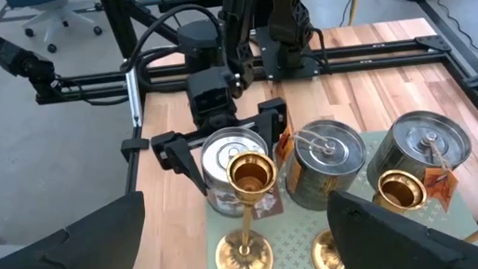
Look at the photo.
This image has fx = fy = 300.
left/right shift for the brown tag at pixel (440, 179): Right: 22.8 centimeters
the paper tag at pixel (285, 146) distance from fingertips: 27.2 centimeters
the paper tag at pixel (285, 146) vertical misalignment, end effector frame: Down: 6.7 centimeters
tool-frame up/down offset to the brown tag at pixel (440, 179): Down: 7.9 centimeters
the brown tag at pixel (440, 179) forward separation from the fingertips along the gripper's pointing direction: 18.4 centimeters
